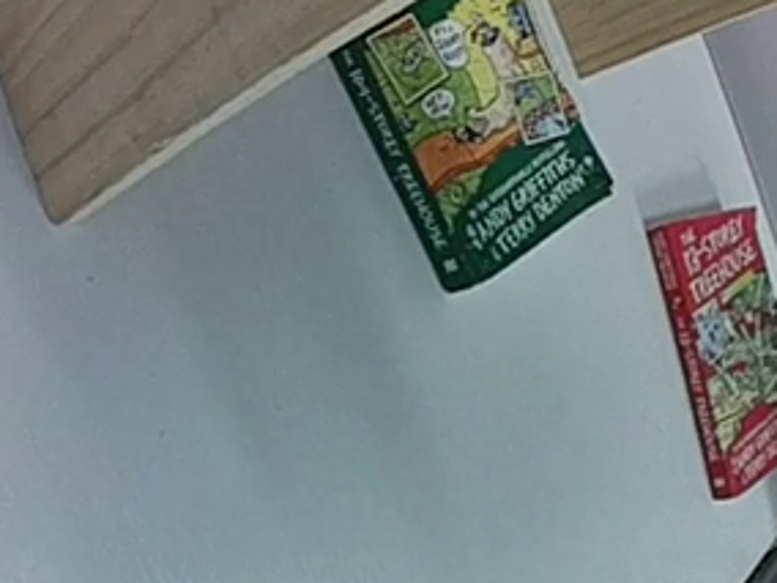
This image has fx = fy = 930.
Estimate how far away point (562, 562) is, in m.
0.51
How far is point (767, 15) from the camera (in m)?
0.75
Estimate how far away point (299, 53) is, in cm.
21.8
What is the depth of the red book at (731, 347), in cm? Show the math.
Physical size ≈ 19.8 cm
Edge pixels: (700, 218), (764, 478)
Size in pixels = √((764 - 700)² + (478 - 218)²) = 268 px
Depth = focal length · physical size / size in pixels = 930 · 19.8 / 268 = 68.7 cm
